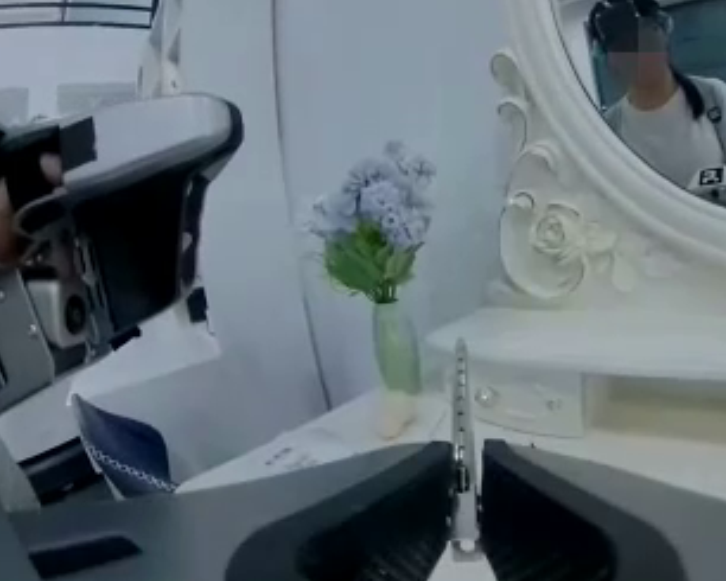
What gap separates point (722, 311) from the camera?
9.15 inches

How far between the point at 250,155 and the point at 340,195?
0.616 m

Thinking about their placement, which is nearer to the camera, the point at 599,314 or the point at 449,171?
the point at 599,314

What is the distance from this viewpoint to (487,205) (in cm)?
46.3

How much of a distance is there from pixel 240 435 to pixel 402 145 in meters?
0.832

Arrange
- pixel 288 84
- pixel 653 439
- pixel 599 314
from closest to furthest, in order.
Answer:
pixel 653 439 → pixel 599 314 → pixel 288 84

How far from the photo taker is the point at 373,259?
40.8cm

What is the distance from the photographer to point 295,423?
3.365 ft

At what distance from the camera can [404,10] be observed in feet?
1.673

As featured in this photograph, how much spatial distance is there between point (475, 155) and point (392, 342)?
279 mm

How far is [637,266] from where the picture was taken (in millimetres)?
299

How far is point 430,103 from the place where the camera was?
508 mm

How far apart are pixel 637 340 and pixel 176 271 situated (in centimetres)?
34.9

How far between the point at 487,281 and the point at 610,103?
28.7 centimetres

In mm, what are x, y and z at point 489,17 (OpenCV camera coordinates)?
(146, -366, 384)

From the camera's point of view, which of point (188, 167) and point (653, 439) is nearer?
point (188, 167)

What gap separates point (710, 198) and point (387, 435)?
16.73 inches

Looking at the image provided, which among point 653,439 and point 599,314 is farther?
point 599,314

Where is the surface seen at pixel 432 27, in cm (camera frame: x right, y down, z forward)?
(8.4, -40.5, 47.0)

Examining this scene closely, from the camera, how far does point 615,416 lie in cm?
29.2

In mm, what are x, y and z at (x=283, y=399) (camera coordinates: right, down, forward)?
(-223, 295, 1005)

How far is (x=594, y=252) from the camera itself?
1.095ft

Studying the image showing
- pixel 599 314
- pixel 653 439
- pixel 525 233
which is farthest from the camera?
pixel 525 233
